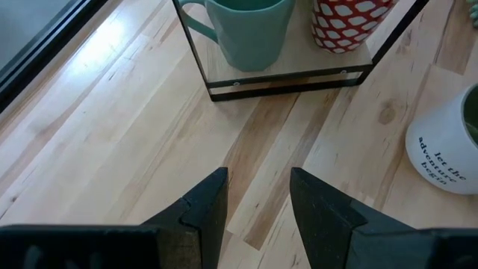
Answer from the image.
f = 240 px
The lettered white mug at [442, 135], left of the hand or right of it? right
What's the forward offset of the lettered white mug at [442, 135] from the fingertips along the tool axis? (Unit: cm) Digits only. 11.8
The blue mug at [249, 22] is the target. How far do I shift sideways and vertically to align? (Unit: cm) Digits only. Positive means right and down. (-0.3, -7.8)
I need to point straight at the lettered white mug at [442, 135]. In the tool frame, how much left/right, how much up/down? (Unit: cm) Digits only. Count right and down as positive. (18.1, 2.1)
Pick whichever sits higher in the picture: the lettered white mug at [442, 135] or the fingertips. the lettered white mug at [442, 135]
